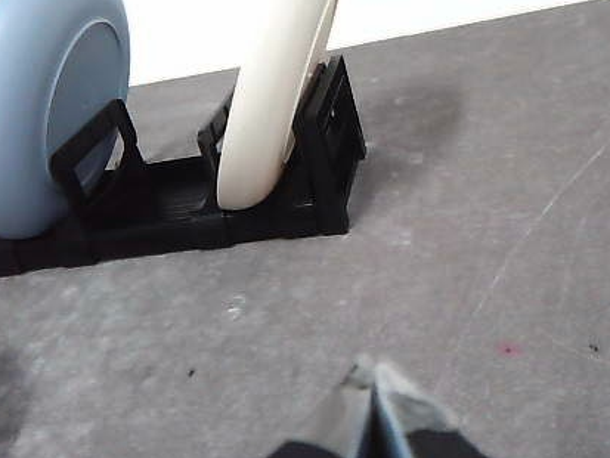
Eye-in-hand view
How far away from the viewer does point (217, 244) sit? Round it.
Roughly 44 centimeters.
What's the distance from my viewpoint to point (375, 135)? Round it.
That's 54 centimeters.
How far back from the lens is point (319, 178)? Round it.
Roughly 41 centimeters.
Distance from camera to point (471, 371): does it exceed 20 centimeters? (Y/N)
Y
